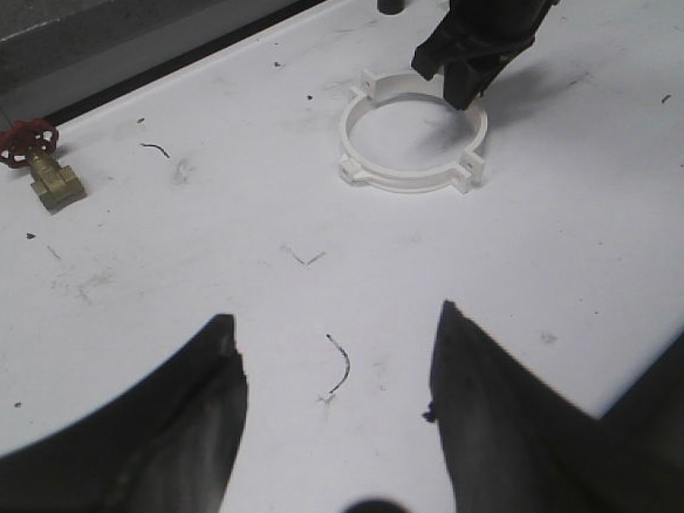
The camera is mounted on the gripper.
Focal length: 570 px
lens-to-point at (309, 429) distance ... 36.1 cm.
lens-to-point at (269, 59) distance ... 58.3 cm.
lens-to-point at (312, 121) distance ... 52.5 cm.
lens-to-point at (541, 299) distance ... 40.8 cm.
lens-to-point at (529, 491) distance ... 7.7 cm.
